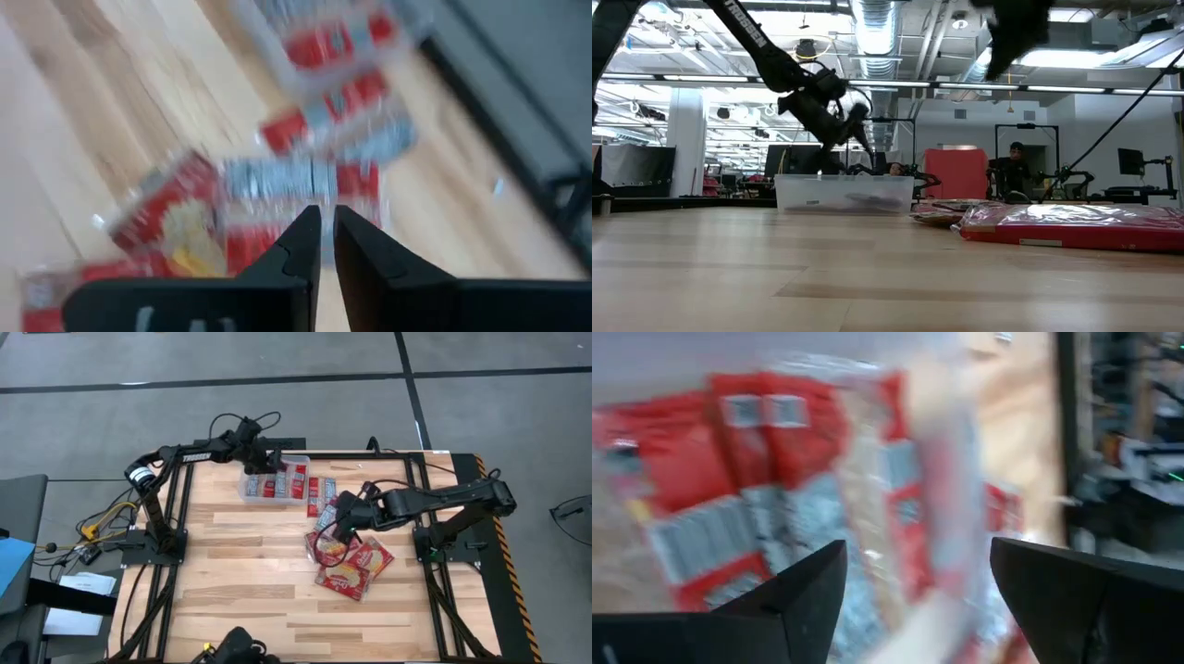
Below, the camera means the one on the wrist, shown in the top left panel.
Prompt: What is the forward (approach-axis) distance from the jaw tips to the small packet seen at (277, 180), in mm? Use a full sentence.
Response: Depth-wise, along the approach, the small packet seen at (277, 180) lies in front of the fingers by 182 mm.

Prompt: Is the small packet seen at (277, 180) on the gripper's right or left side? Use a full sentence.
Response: The small packet seen at (277, 180) lies to the gripper's left.

